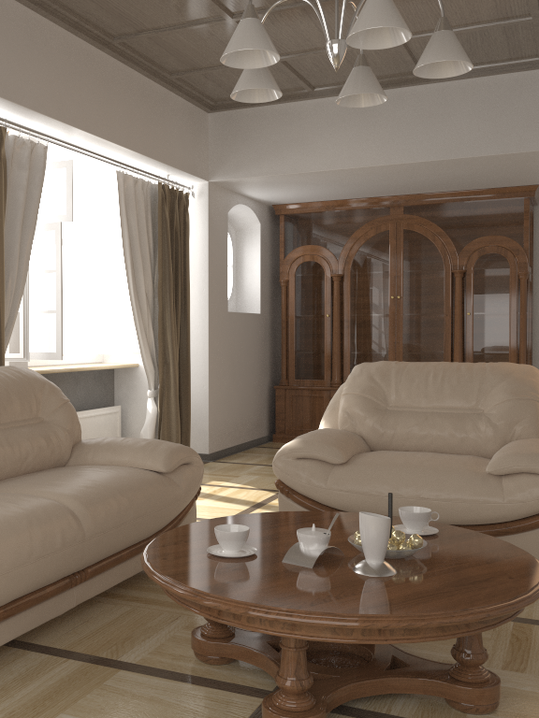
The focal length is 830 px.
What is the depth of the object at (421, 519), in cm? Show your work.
Edge pixels: (399, 517), (439, 517)
True size ~ 12.9 cm
Apparent size = 439 - 399 = 40 px
Distance = focal length * true size / apparent size = 830 * 12.9 / 40 = 267.7 cm
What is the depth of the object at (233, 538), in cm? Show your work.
Edge pixels: (215, 534), (248, 534)
True size ~ 10.1 cm
Apparent size = 248 - 215 = 33 px
Distance = focal length * true size / apparent size = 830 * 10.1 / 33 = 254.0 cm
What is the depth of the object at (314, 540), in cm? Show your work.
Edge pixels: (337, 513), (311, 567)
True size ~ 17.4 cm
Apparent size = sqrt((337 - 311)**2 + (567 - 513)**2) = 60 px
Distance = focal length * true size / apparent size = 830 * 17.4 / 60 = 240.7 cm
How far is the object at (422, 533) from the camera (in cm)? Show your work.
Edge pixels: (393, 528), (438, 532)
True size ~ 15.0 cm
Apparent size = sqrt((438 - 393)**2 + (532 - 528)**2) = 45 px
Distance = focal length * true size / apparent size = 830 * 15.0 / 45 = 276.7 cm
